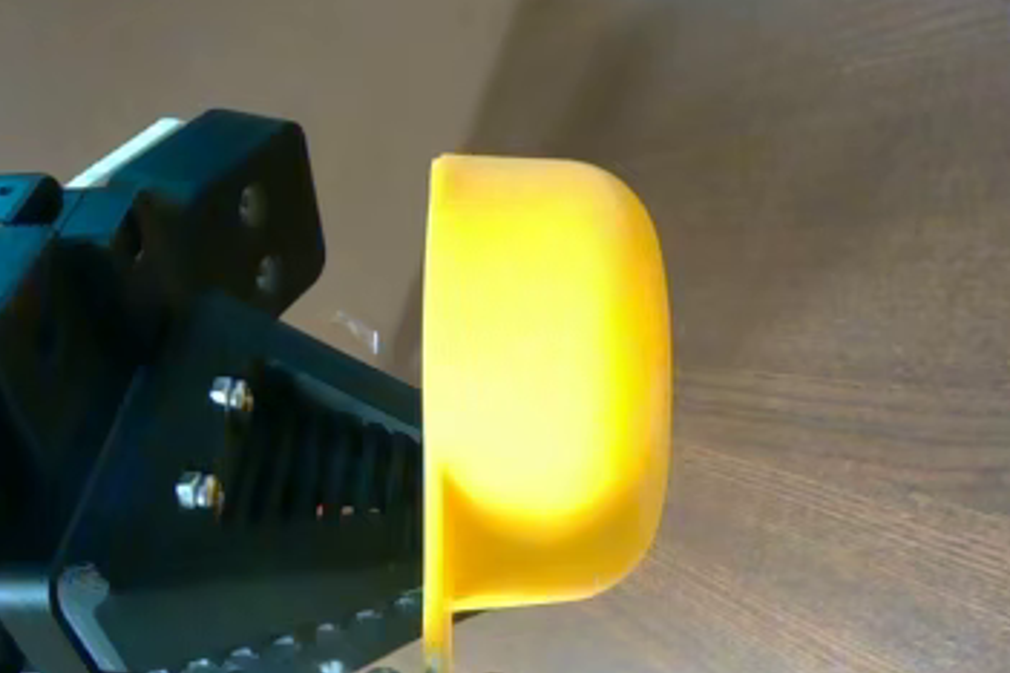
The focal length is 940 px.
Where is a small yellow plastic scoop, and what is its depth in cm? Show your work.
Pixel: (548, 332)
Endpoints: (427, 438), (669, 438)
Apparent size = 669 - 427 = 242 px
Real size ≈ 2.7 cm
Depth = focal length · real size / apparent size = 940 · 2.7 / 242 = 10.5 cm
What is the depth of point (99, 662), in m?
0.13
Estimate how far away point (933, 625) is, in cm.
28.8
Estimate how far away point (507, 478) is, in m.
0.10
